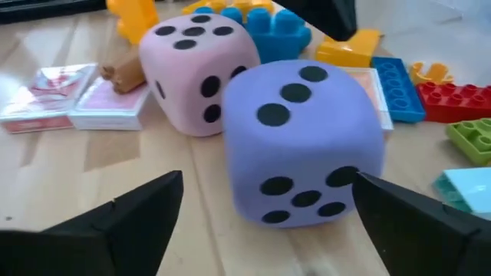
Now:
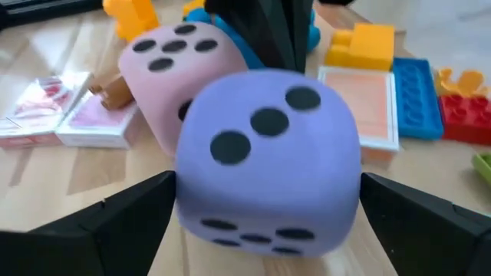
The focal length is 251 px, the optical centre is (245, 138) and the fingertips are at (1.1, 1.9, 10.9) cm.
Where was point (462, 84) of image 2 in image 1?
[432, 74]
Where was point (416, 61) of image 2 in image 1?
[392, 59]
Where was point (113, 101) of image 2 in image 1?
[126, 84]
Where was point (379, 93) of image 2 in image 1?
[367, 85]
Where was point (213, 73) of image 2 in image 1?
[232, 53]
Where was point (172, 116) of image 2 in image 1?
[195, 92]
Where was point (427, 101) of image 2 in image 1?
[406, 91]
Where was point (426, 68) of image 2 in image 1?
[401, 65]
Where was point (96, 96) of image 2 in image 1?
[106, 81]
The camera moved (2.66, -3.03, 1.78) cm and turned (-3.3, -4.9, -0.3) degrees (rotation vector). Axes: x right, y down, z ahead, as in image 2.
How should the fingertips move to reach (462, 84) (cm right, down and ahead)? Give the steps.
Match in image 1: (432, 74)
Lens distortion: small
With the camera's turn undone = (432, 74) rotated by (3.3, 4.9, 0.3) degrees = (472, 54)
Shift in y = 54 - 84 = -30 px
Pixels from centre = 54 - 138 = -84 px
Depth = (focal length * move down - pixels from centre * move ahead) / shift = (251 * (-3.03) - (-84) * 1.78) / (-30) = (-760.53 - (-149.52)) / (-30) = -611.01 / (-30) = 20.4 cm
Right of the camera: about 17.8 cm
Down from the camera: about -4.5 cm
From the fingertips = (right, down, depth) - fingertips = (17.8, -4.5, 20.4) - (1.1, 1.9, 10.9) = (16.7, -6.4, 9.5) cm
Would closing now pinch that exact spot? no
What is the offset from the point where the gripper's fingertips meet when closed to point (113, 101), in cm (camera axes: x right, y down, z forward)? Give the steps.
Match in image 1: (126, 84)
Lens distortion: small
With the camera's turn undone = (126, 84) rotated by (3.3, 4.9, 0.3) degrees = (150, 70)
Shift in x = 150 - 113 = 37 px
Pixels from centre = 150 - 245 = -95 px
Depth = (focal length * move right - pixels from centre * move ahead) / shift = (251 * 2.66 - (-95) * 1.78) / 37 = (667.66 - (-169.1)) / 37 = 836.76 / 37 = 22.6 cm
Right of the camera = (x - centre x) * depth / focal length = (113 - 245) * 22.6 / 251 = -11.9 cm
Down from the camera = (y - centre y) * depth / focal length = (101 - 138) * 22.6 / 251 = -3.3 cm
From the fingertips = (right, down, depth) - fingertips = (-11.9, -3.3, 22.6) - (1.1, 1.9, 10.9) = (-13.0, -5.2, 11.7) cm
Would closing now pinch that exact spot? no
